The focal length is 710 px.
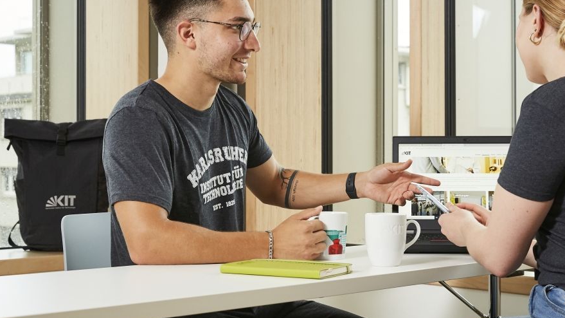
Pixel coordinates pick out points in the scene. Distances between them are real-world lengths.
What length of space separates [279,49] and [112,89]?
2.83 feet

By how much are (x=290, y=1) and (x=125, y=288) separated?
2217 mm

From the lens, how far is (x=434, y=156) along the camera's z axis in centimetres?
202

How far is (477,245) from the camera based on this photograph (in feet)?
4.28

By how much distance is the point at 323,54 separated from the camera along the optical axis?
10.4 feet

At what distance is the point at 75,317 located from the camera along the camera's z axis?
39.1 inches

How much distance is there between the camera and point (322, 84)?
318 centimetres

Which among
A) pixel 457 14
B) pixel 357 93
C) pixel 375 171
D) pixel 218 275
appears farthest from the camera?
pixel 357 93

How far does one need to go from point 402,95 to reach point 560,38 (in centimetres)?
180

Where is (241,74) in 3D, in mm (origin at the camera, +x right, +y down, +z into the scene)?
(-111, -230, 1925)

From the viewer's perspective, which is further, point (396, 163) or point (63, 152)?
point (63, 152)

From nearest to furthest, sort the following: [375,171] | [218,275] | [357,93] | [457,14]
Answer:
[218,275] < [375,171] < [457,14] < [357,93]

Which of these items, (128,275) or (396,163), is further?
(396,163)

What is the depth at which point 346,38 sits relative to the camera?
126 inches

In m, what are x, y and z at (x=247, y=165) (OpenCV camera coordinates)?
(-0.10, 0.02, 2.09)

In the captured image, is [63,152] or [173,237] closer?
[173,237]

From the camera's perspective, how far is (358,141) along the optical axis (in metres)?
3.19

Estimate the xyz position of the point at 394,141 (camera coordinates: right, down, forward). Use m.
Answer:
(0.33, -0.05, 2.04)

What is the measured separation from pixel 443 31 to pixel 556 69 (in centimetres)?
142

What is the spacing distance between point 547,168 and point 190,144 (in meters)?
0.88

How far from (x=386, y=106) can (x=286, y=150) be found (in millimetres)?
491

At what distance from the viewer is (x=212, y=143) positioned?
181 centimetres

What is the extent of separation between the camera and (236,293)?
114 centimetres
